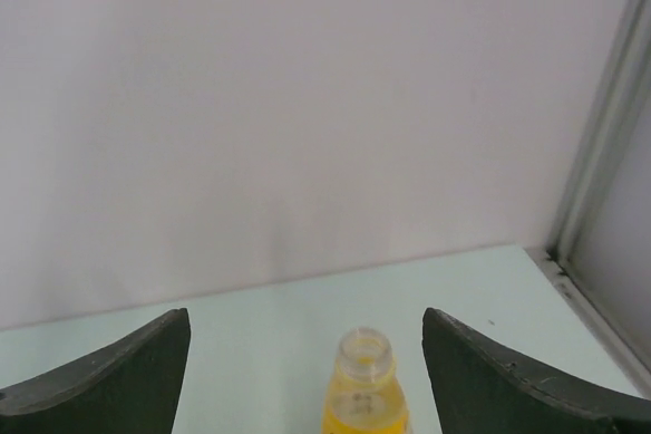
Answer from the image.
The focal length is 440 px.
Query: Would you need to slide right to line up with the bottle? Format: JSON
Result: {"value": true}
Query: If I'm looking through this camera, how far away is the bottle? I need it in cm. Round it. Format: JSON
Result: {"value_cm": 24}
